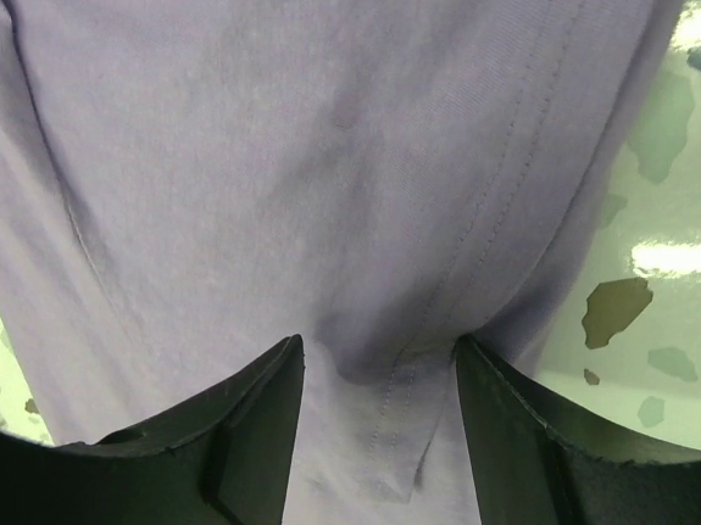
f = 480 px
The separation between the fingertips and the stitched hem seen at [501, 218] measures 2 inches.
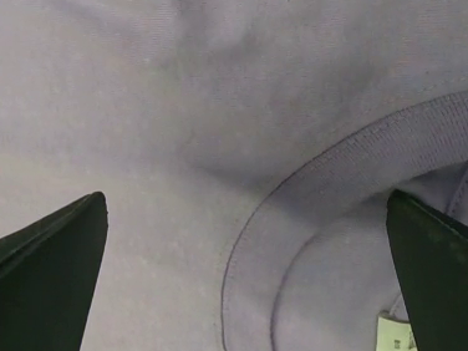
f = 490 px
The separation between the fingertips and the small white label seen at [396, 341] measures 3 inches.
